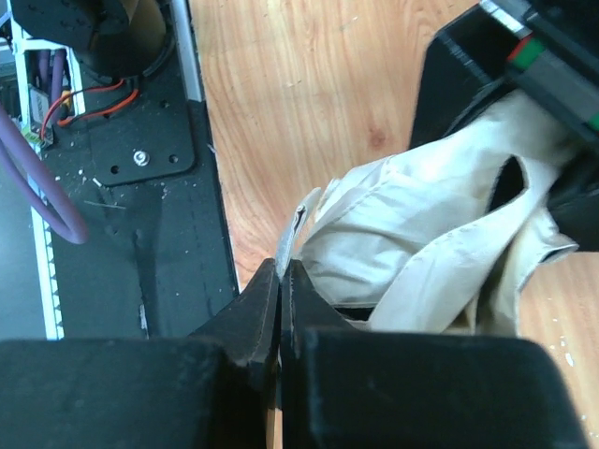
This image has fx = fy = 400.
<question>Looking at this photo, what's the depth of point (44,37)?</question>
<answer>20.5 cm</answer>
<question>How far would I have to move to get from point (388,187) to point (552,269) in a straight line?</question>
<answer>21.9 cm</answer>
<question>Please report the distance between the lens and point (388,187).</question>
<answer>13.1 cm</answer>
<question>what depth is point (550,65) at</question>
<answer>9.8 cm</answer>
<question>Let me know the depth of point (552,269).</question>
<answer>28.6 cm</answer>
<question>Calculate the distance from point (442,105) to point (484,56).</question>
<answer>1.9 cm</answer>
